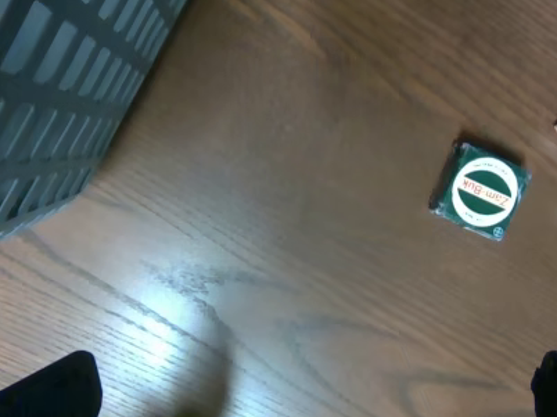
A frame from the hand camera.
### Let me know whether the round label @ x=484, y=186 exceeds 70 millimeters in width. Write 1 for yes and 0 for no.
0

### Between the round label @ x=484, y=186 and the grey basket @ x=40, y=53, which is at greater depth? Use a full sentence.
Of the two, the round label @ x=484, y=186 and the grey basket @ x=40, y=53, the farther is the round label.

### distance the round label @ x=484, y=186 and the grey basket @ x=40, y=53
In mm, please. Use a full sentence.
Going straight from the round label @ x=484, y=186 to the grey basket @ x=40, y=53 covers 310 millimeters.

